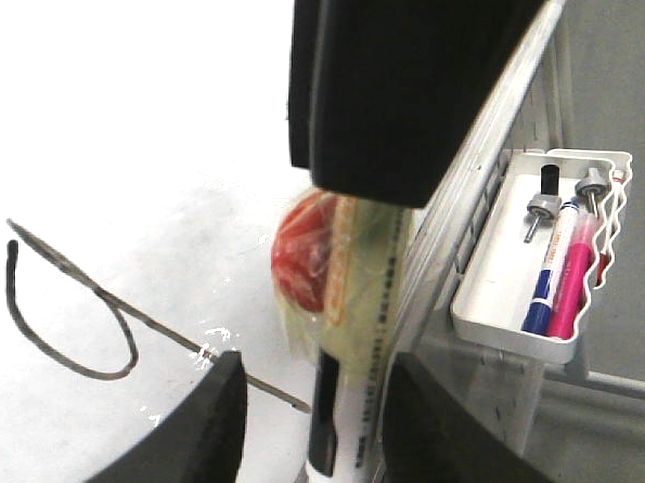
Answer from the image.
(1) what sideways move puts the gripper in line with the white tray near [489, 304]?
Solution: 5.5 inches to the right.
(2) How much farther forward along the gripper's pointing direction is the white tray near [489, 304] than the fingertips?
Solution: 10.9 inches.
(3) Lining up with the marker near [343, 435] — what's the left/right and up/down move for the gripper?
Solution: 0.2 inches to the right and 0.3 inches down.
